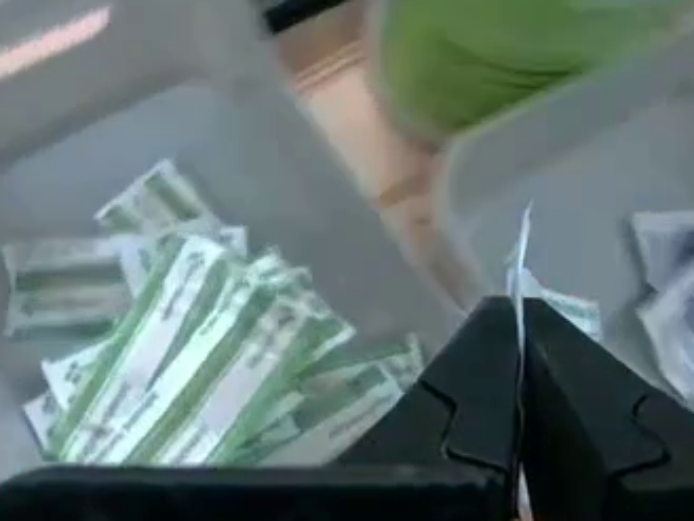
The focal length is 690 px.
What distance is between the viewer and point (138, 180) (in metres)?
0.28

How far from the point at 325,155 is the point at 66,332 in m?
0.11

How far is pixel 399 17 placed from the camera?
0.25 metres

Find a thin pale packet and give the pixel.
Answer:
[524,260]

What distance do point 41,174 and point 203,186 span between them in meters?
0.06

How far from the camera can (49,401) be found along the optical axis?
242mm

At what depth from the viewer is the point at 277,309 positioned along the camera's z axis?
0.24 m

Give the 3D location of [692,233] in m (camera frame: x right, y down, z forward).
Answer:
(0.154, -0.012, 0.286)

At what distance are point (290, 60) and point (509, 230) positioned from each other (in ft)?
0.41

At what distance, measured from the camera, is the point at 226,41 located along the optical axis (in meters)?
0.26

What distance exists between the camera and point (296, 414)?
9.85 inches

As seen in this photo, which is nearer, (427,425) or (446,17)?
(427,425)

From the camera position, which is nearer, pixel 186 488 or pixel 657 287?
pixel 186 488

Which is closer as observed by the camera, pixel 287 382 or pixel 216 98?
pixel 287 382

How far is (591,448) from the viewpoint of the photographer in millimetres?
64

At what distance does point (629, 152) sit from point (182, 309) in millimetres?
206

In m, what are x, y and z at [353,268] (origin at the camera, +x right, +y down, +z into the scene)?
(0.003, 0.003, 0.277)

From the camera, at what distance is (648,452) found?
59 millimetres
